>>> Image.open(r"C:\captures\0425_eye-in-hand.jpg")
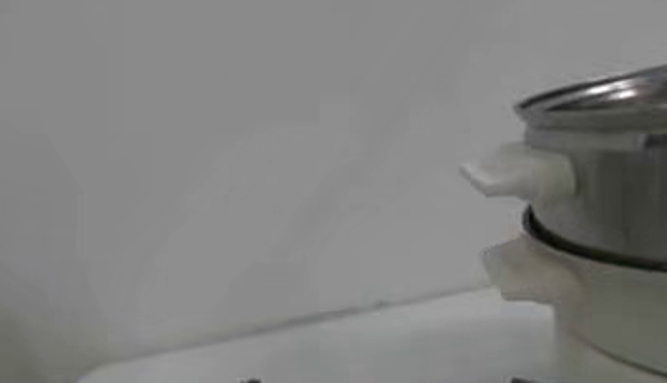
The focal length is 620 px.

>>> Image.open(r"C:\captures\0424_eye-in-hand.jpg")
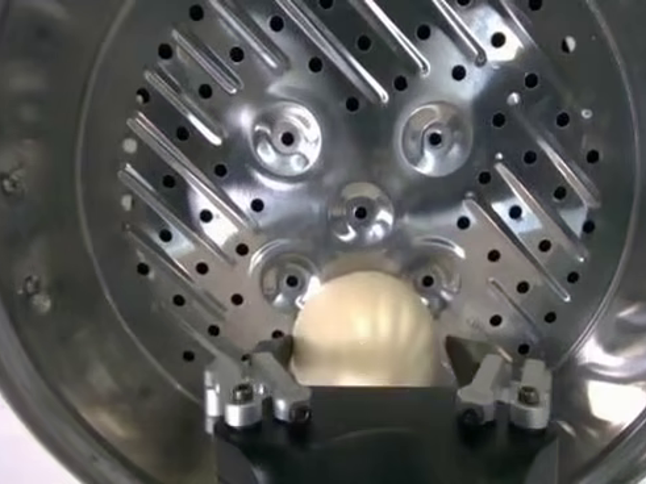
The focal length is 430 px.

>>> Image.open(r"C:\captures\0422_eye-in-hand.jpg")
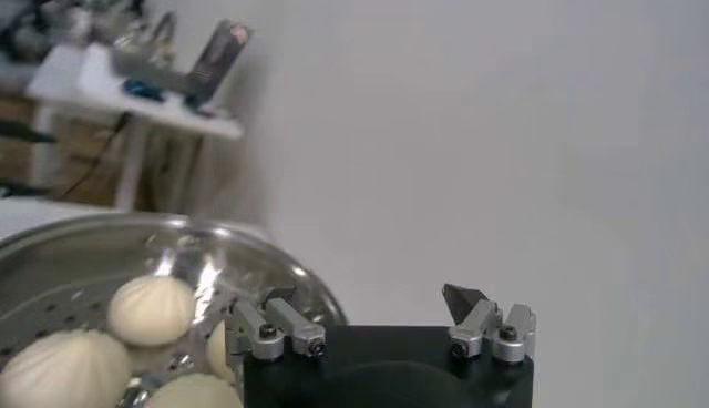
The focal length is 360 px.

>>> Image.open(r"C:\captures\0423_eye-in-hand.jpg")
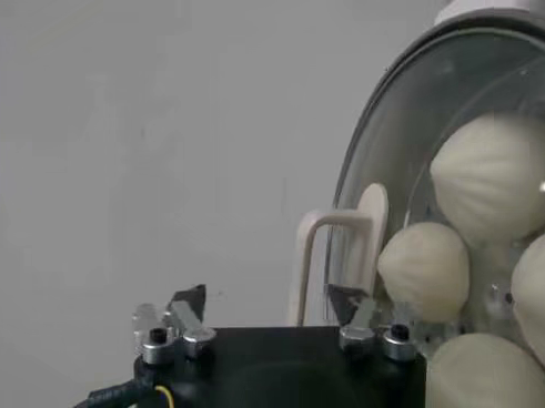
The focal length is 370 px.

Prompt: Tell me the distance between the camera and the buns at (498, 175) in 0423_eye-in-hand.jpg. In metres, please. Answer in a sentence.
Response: From the look of it, the buns at (498, 175) in 0423_eye-in-hand.jpg is 0.21 metres from the camera.

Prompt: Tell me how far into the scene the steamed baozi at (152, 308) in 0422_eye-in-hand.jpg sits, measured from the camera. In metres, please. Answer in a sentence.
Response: The camera is separated from the steamed baozi at (152, 308) in 0422_eye-in-hand.jpg by 0.33 metres.

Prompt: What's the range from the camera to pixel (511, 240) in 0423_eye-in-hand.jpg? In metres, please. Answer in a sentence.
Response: The photo places pixel (511, 240) in 0423_eye-in-hand.jpg at a depth of 0.23 metres.

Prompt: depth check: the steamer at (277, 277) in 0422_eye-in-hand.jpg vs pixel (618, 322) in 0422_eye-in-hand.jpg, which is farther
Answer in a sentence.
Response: As for the steamer at (277, 277) in 0422_eye-in-hand.jpg and pixel (618, 322) in 0422_eye-in-hand.jpg, the farther away is the steamer at (277, 277) in 0422_eye-in-hand.jpg.

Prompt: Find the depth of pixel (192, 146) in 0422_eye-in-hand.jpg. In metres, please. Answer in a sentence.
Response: From the look of it, pixel (192, 146) in 0422_eye-in-hand.jpg is 1.66 metres from the camera.

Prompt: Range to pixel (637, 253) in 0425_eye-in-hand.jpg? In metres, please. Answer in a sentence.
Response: Seen from the camera, pixel (637, 253) in 0425_eye-in-hand.jpg lies at a depth of 0.28 metres.

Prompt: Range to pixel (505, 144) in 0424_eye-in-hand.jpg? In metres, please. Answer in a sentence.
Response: Pixel (505, 144) in 0424_eye-in-hand.jpg sits 0.21 metres from the camera.

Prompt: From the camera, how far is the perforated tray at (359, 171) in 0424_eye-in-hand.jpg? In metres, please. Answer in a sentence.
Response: The camera depth at the perforated tray at (359, 171) in 0424_eye-in-hand.jpg is 0.21 metres.

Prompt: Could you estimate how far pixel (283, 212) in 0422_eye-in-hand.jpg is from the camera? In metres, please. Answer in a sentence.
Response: The distance between the lens and pixel (283, 212) in 0422_eye-in-hand.jpg is 0.93 metres.

